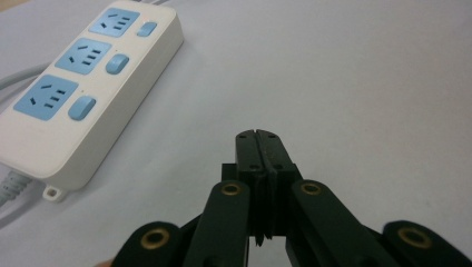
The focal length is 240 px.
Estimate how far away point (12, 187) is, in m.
0.150
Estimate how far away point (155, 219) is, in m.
0.152
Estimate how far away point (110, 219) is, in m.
0.154
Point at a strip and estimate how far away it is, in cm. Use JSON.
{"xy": [84, 83], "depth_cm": 17.4}
